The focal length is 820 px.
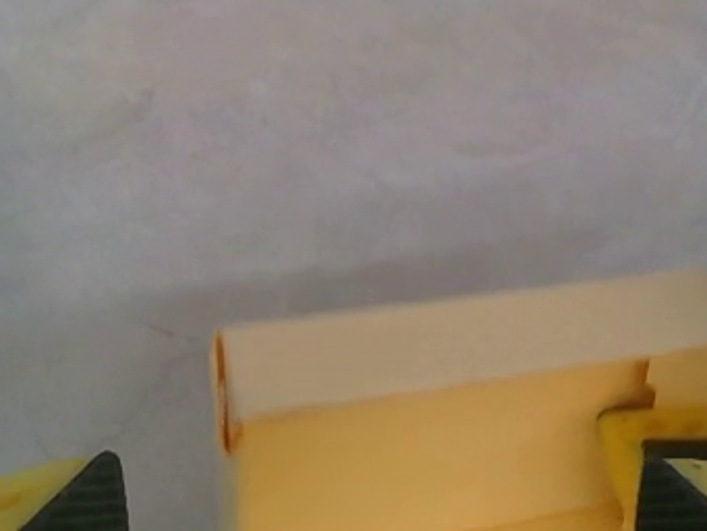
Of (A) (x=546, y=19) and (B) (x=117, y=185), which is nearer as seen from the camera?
(B) (x=117, y=185)

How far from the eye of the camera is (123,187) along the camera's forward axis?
0.361m

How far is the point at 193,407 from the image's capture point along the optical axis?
306 mm

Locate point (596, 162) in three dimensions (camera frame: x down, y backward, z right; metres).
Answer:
(-0.056, -0.434, 0.131)

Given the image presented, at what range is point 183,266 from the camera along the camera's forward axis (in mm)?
342

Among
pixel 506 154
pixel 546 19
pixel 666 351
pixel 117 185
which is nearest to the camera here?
pixel 666 351

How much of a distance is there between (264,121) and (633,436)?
24.0cm

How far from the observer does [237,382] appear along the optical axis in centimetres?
20.3

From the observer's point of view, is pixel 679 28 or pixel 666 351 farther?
pixel 679 28

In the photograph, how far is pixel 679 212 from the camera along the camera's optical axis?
422 millimetres

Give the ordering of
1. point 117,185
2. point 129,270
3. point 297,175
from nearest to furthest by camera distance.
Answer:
point 129,270 → point 117,185 → point 297,175

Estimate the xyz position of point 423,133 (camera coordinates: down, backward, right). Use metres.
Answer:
(-0.069, -0.421, 0.037)

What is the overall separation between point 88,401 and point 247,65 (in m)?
0.203

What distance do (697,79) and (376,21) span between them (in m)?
0.208

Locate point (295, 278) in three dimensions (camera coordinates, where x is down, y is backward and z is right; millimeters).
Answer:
(5, -349, -24)

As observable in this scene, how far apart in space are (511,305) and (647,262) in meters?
0.199

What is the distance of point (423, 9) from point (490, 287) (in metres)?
0.207

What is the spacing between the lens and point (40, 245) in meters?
0.335

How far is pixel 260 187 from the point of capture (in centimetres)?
37.7

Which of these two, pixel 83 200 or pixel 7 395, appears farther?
pixel 83 200

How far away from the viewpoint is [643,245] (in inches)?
15.84

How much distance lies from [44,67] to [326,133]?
14.2cm

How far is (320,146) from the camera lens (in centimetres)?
40.1
